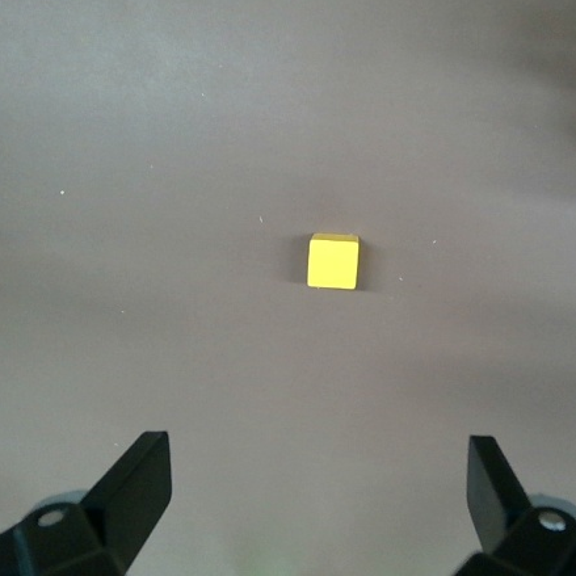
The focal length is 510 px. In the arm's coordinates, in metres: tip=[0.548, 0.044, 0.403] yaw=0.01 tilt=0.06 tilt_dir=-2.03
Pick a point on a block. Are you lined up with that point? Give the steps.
Block: at (332, 263)
Going straight down, the gripper lands at: (352, 264)
Error right in the picture ≈ -0.020 m
Error up in the picture ≈ 0.001 m
Picture right, in the arm's axes = (cos(yaw), sin(yaw)) = (cos(0.01), sin(0.01)) = (1.000, 0.010)
Picture up, in the arm's axes = (-sin(yaw), cos(yaw)) = (-0.010, 1.000)
Move = error right × picture right + error up × picture up = -0.020 × (1.000, 0.010) + 0.001 × (-0.010, 1.000) = (-0.020, 0.001) m
Goal = tip + move = (0.548, 0.044) + (-0.020, 0.001) = (0.528, 0.045) m
Length of the move = √((-0.020)² + 0.001²) = 0.02002 m
Lined up (within 0.02 m)? 0.02002 ≥ 0.02, so no
